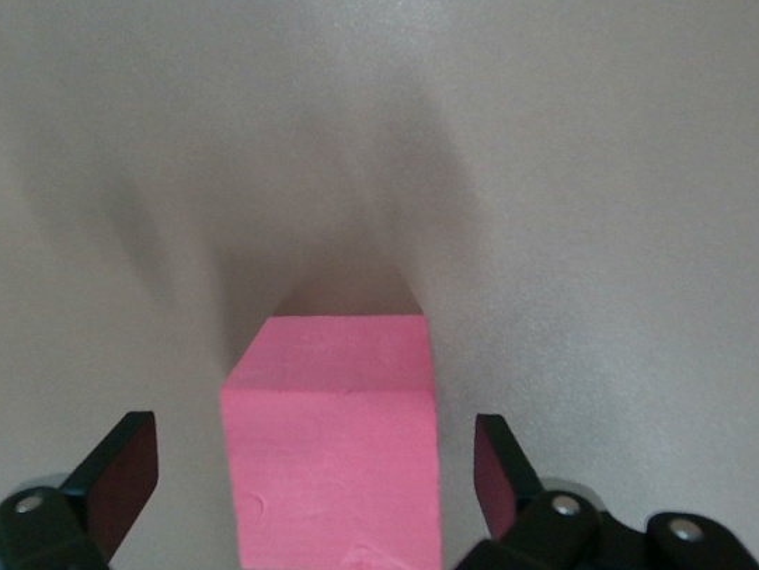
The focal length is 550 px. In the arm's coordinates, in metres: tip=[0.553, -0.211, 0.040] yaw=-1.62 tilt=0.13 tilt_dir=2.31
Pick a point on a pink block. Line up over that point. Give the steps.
Pink block: at (327, 400)
Spot straight below the gripper: (315, 444)
Error right in the image ~ 0.006 m
Error up in the image ~ 0.020 m
Image right, in the arm's axes = (cos(yaw), sin(yaw)) = (cos(-1.62), sin(-1.62)) = (-0.049, -0.999)
Image up, in the arm's axes = (-sin(yaw), cos(yaw)) = (0.999, -0.049)
Move = error right * image right + error up * image up = 0.006 * (-0.049, -0.999) + 0.020 * (0.999, -0.049) = (0.020, -0.007) m
Goal = tip + move = (0.553, -0.211) + (0.020, -0.007) = (0.573, -0.218) m
Length of the move = sqrt(0.020**2 + (-0.007)**2) = 0.021 m
Lined up before the move (within 0.02 m)? 0.021 >= 0.02, so no
